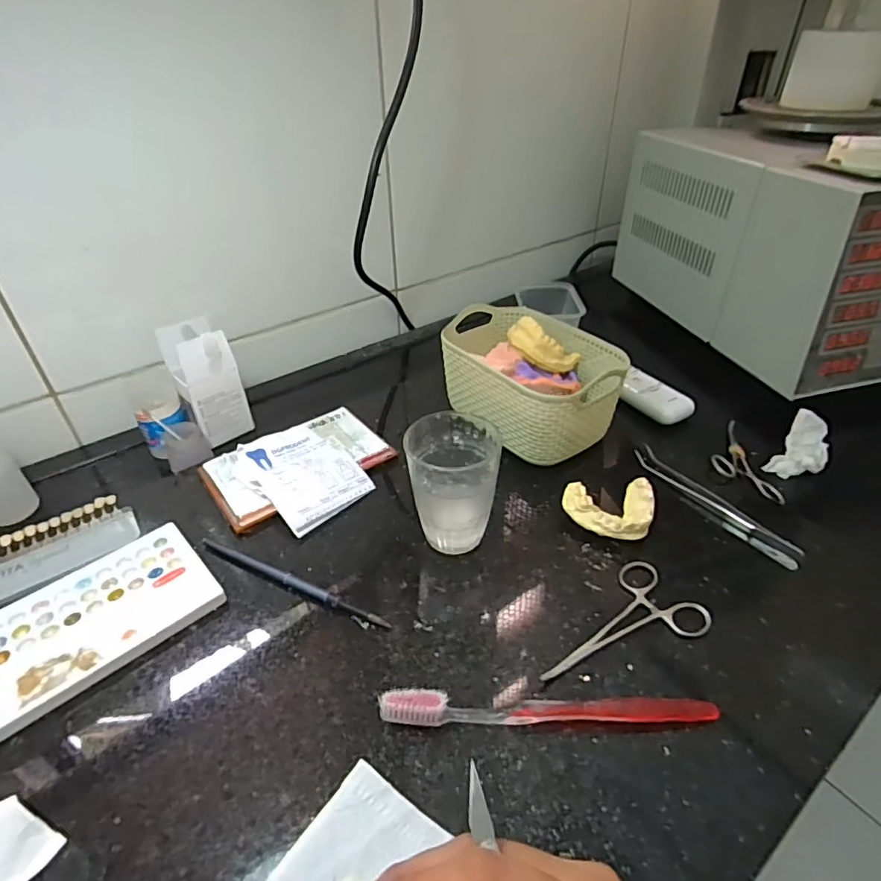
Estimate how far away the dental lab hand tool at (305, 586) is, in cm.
38.9
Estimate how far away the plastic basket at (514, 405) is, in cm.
52.5
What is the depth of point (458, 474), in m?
0.376
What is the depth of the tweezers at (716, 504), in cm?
44.7
